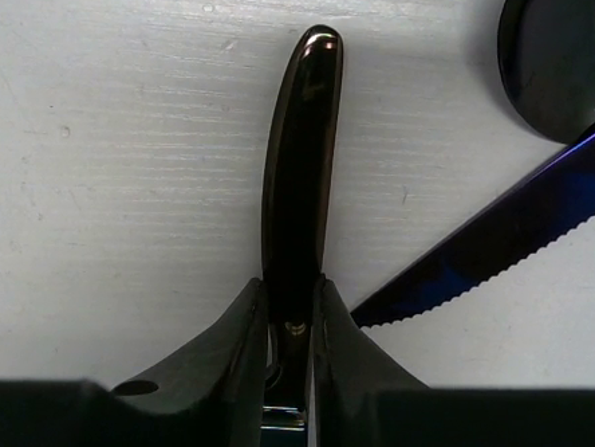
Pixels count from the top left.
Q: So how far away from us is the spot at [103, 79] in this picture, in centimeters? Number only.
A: 13.2
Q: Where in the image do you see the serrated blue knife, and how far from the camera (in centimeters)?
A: [556, 200], 13.8 cm
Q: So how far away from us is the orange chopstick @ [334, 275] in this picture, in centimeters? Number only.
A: Not in the image.
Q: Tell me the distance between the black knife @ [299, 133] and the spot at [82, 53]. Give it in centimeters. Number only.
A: 5.6
